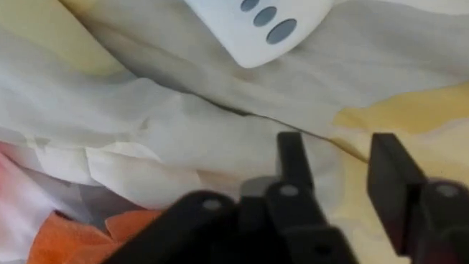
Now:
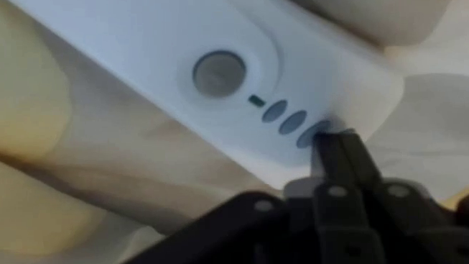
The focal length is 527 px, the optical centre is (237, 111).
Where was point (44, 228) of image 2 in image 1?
[80, 53]
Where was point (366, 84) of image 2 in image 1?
out of view
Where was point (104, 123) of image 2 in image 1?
out of view
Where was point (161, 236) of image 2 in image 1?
[158, 88]
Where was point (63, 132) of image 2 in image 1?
out of view
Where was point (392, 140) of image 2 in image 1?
[331, 45]
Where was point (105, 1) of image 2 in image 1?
out of view
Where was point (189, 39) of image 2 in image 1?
out of view
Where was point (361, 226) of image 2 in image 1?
on the gripper
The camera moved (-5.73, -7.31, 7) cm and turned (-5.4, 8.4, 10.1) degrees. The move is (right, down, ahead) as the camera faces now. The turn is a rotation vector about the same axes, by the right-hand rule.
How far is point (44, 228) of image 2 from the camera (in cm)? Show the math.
Same point in image 1: (80, 53)
Lens distortion: small
With the camera's turn undone = (80, 53) rotated by (5.4, -8.4, -10.1) degrees = (-24, 35)
Shift in y = 35 - 228 = -193 px
Pixels from centre = 35 - 111 = -76 px
Depth = (focal length * move down - pixels from centre * move ahead) / shift = (527 * (-7.31) - (-76) * 7) / (-193) = (-3852.37 - (-532)) / (-193) = -3320.37 / (-193) = 17.2 cm
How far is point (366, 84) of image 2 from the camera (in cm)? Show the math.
Same point in image 1: out of view, so can't triangulate
Estimated depth: about 16.3 cm
